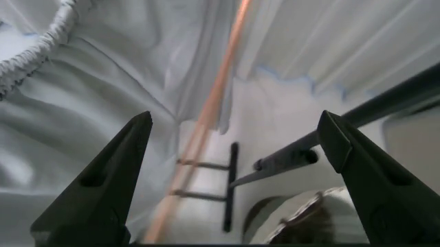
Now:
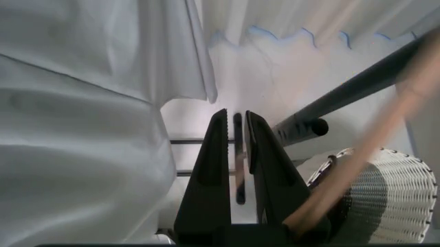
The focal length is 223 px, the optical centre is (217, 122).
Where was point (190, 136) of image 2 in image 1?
[187, 156]
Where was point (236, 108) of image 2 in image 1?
[236, 139]
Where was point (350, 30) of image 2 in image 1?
[346, 84]
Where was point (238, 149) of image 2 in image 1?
[233, 177]
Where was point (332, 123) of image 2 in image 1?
[322, 165]
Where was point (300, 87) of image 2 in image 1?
[296, 127]
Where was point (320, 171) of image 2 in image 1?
[307, 205]
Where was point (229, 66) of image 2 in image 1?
[233, 98]
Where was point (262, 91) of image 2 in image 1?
[261, 125]
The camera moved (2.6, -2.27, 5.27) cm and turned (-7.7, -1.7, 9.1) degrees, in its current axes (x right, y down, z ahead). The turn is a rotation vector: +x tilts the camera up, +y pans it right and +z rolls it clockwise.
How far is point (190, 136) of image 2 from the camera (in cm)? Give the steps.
In image 1: (187, 156)
Lens distortion: small
Without the rotation = (187, 156) rotated by (7.7, 1.7, -9.1) degrees = (197, 130)
Parallax in x = 197 - 190 = 7 px, too small to triangulate
Depth by eye ≈ 100.4 cm
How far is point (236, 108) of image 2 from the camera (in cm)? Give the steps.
In image 1: (236, 139)
Lens distortion: small
Without the rotation = (236, 139) rotated by (7.7, 1.7, -9.1) degrees = (243, 105)
Parallax in x = 243 - 236 = 7 px, too small to triangulate
Depth by eye ≈ 103.6 cm
